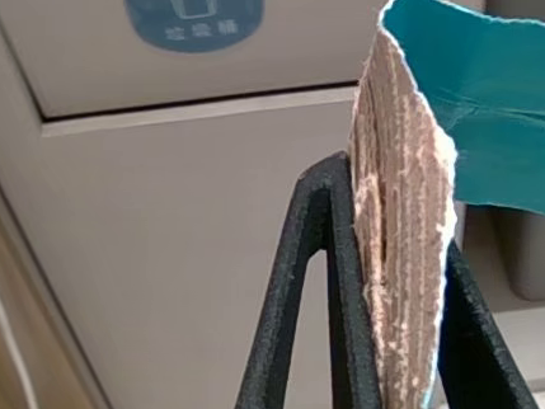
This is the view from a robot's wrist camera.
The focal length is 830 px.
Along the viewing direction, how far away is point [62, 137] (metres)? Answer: 0.697 metres.
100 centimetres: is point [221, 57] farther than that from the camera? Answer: No.
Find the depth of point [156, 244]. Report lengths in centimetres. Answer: 80.5 centimetres.
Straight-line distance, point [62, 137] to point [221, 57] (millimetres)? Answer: 149 millimetres.
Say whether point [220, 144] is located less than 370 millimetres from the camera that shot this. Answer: No.
